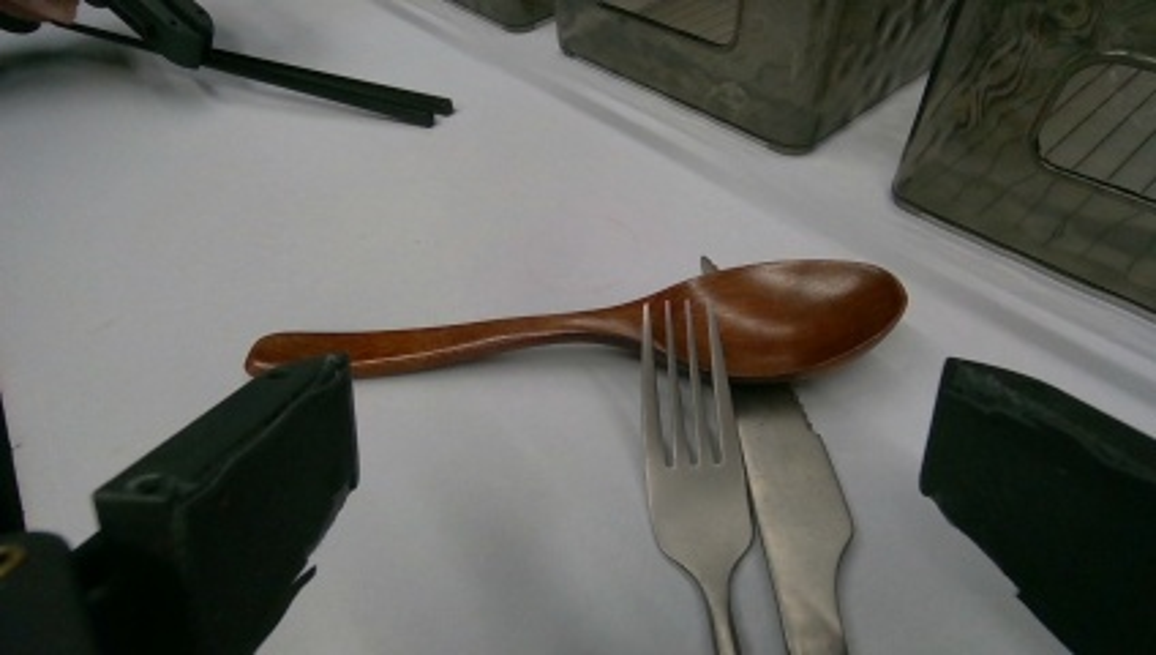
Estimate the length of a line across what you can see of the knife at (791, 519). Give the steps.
Physical size ≈ 2.1 cm
Endpoints: (758, 527), (846, 506)
Size in pixels = √((846 - 758)² + (527 - 506)²) = 90 px
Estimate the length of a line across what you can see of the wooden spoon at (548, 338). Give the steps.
Physical size ≈ 18.2 cm
Endpoints: (246, 362), (901, 312)
Size in pixels = √((901 - 246)² + (362 - 312)²) = 657 px
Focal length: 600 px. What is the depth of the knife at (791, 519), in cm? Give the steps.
Distance from the camera = focal length · physical size / size in pixels = 600 · 2.1 / 90 = 14.0 cm
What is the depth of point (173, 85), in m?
0.323
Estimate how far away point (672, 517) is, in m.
0.137
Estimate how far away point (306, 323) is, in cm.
19.2
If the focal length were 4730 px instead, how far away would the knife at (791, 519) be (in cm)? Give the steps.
Distance from the camera = focal length · physical size / size in pixels = 4730 · 2.1 / 90 = 110.4 cm
